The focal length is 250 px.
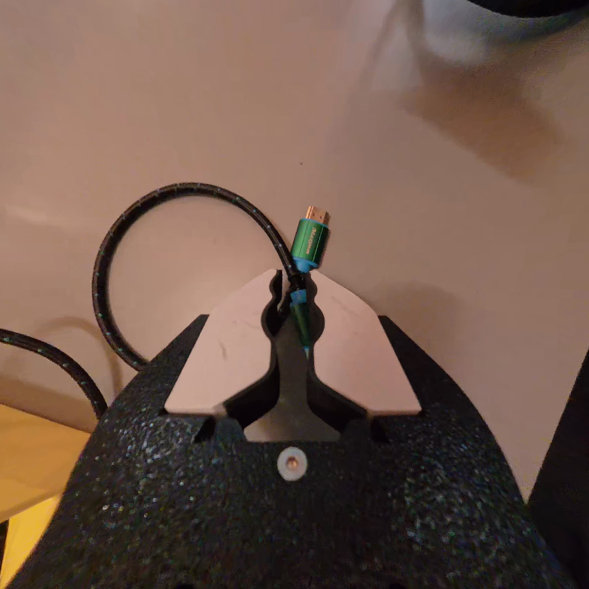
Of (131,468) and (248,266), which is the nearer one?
(131,468)

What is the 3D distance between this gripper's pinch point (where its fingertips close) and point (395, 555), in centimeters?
11.8

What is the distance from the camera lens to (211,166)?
0.172m

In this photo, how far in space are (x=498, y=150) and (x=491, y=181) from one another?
0.069ft

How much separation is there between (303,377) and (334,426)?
0.083 metres

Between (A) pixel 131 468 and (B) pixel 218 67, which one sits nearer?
(A) pixel 131 468

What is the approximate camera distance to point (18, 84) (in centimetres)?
18.6

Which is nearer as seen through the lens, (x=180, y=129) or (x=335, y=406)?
(x=335, y=406)

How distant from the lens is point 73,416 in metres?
0.164

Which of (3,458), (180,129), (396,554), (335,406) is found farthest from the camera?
(180,129)

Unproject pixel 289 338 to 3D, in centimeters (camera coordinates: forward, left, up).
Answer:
(15.9, 0.3, -2.8)

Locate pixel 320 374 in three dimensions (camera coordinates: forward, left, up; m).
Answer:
(0.072, -0.008, -0.023)

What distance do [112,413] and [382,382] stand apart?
2.78 inches

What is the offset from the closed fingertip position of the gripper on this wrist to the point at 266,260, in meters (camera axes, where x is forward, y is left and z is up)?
(0.021, 0.019, 0.012)

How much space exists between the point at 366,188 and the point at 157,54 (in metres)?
0.183

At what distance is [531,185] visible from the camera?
0.514ft

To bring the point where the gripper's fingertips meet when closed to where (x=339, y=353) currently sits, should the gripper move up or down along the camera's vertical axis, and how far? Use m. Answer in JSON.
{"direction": "down", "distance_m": 0.029}

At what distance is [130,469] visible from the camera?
0.051 metres

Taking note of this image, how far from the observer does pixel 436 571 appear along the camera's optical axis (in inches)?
1.47

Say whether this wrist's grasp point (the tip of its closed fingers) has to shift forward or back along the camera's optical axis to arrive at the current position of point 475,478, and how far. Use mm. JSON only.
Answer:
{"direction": "back", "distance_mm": 93}

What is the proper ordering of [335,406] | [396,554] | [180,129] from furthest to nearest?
[180,129]
[335,406]
[396,554]

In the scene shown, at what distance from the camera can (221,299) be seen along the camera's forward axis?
164 millimetres

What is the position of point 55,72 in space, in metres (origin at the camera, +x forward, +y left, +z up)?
(0.185, 0.179, 0.166)

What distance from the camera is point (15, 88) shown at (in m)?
0.186

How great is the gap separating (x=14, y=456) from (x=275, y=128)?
23.8 cm

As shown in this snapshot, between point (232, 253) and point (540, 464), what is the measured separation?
224mm

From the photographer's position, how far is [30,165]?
181mm
